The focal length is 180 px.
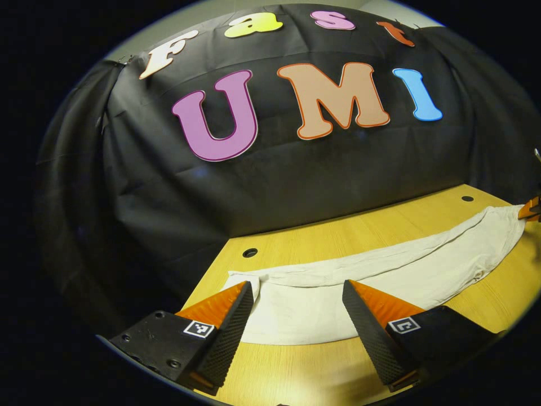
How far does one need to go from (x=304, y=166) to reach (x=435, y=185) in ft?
1.846

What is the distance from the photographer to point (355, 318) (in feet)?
0.299

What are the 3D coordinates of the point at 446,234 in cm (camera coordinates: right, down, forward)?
(42.5, 8.6, 27.9)

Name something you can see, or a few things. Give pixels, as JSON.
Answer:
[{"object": "yellow wooden table", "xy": [297, 366]}]

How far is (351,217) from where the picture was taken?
1.876ft

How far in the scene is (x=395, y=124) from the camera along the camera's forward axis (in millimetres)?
445

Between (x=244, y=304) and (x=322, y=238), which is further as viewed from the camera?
(x=322, y=238)

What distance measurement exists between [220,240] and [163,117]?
565 millimetres

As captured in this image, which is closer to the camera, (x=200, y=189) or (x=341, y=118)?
(x=341, y=118)

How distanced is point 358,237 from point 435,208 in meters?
0.324

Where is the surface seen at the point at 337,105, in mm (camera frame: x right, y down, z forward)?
(191, -342, 447)

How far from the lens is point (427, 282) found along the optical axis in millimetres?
193

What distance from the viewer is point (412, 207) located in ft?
1.611

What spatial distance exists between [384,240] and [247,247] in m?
0.427

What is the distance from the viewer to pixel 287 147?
51.7 cm

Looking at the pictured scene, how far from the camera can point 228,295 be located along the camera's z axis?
11.4 cm

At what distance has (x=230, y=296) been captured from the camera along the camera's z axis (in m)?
0.113

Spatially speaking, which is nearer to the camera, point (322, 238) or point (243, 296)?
point (243, 296)
